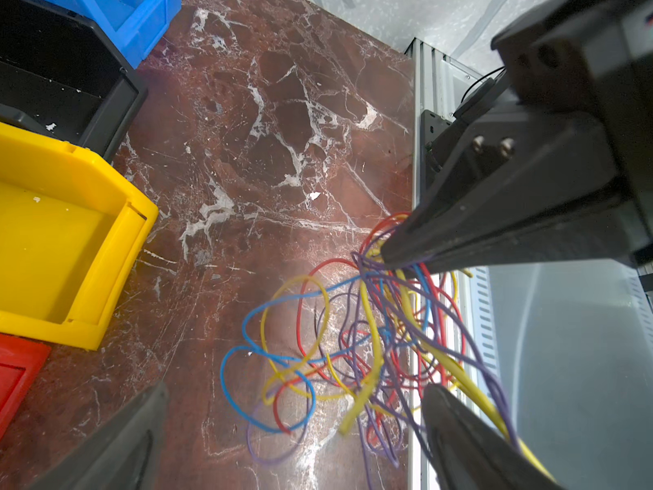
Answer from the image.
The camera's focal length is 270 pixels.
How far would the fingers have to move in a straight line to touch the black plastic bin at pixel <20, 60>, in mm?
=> 404
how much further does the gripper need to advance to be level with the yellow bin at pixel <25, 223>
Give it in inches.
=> 6.2
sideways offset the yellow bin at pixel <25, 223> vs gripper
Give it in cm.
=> 23.3 left
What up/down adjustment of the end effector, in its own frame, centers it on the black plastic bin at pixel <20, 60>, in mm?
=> 118 up
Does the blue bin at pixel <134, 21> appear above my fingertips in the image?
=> yes
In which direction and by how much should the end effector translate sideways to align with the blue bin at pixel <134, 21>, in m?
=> 0.168 left
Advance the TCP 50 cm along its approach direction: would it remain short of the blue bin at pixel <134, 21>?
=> no
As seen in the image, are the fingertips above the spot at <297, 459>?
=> yes
